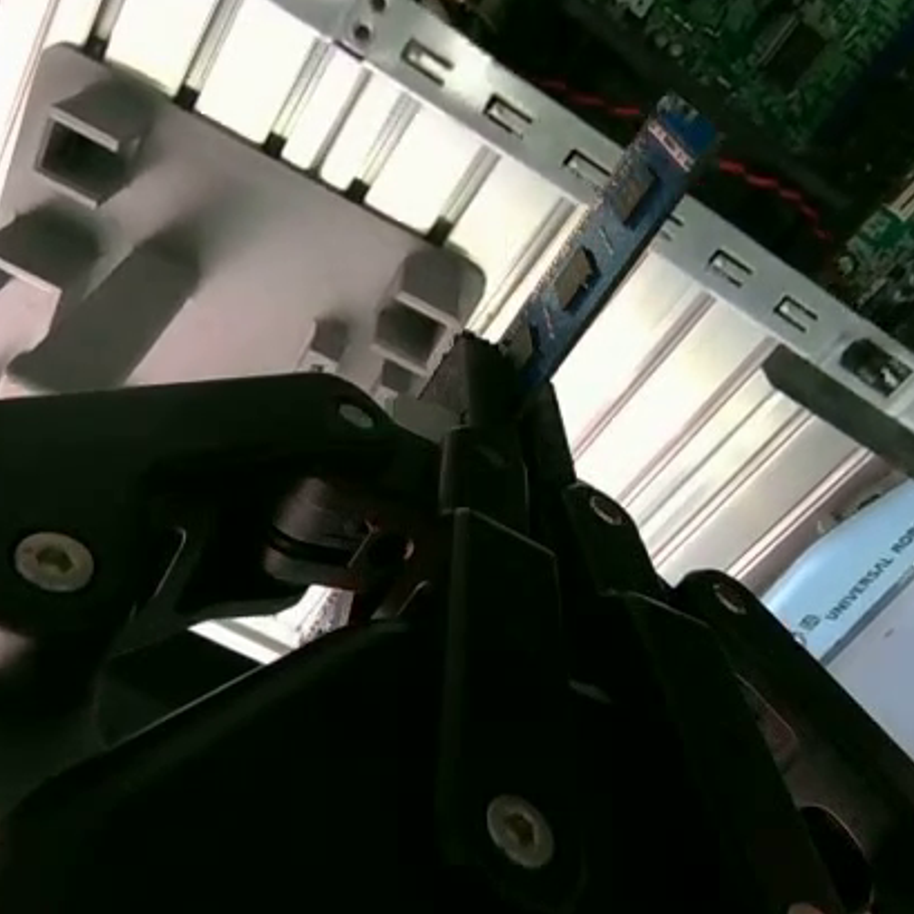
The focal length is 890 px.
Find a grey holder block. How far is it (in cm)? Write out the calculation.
Pixel: (99, 126)
Endpoints: (47, 124), (138, 154)
Apparent size = sqrt((138 - 47)^2 + (154 - 124)^2) = 96 px
True size: about 3.8 cm
Depth = focal length * true size / apparent size = 890 * 3.8 / 96 = 35.2 cm
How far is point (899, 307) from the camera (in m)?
0.38
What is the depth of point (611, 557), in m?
0.12
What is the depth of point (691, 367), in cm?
41.9
